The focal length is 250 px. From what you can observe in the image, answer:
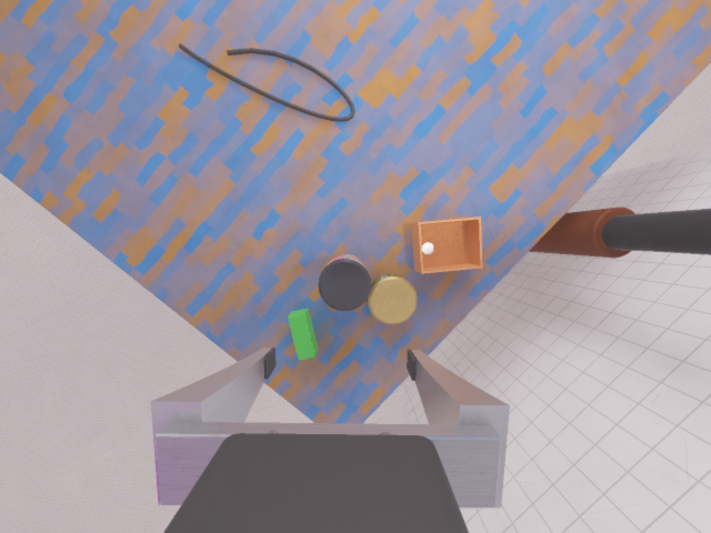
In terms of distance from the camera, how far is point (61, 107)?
1.333ft

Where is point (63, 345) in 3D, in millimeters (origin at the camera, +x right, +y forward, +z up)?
(-1618, 1388, -441)

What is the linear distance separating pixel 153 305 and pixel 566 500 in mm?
1758

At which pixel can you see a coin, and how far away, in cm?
[427,248], 44.7 cm

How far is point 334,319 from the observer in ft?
1.515

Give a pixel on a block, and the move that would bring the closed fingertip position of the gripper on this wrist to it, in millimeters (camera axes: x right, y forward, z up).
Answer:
(302, 333), offset (-82, 277, -60)

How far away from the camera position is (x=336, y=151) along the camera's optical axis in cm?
42.8

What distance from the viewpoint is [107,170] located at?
0.420 m

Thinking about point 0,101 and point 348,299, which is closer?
point 348,299

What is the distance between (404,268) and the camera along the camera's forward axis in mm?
455

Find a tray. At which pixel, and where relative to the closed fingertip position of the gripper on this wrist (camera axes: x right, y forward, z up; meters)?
[448, 244], offset (0.175, 0.300, 0.094)

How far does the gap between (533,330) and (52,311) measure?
2248 millimetres

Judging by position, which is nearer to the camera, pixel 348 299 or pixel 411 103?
pixel 348 299

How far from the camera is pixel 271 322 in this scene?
0.459m

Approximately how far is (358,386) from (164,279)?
403 millimetres

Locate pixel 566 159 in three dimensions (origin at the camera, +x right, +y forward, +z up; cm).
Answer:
(37.3, 44.3, 19.0)

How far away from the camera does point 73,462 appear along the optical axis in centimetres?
146.8

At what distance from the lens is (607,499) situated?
0.377m

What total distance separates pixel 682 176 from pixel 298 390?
110.6cm

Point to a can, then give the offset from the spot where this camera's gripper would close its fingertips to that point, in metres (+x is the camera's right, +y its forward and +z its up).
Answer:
(344,283), offset (-0.006, 0.194, 0.031)

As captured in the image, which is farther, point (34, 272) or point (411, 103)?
point (34, 272)
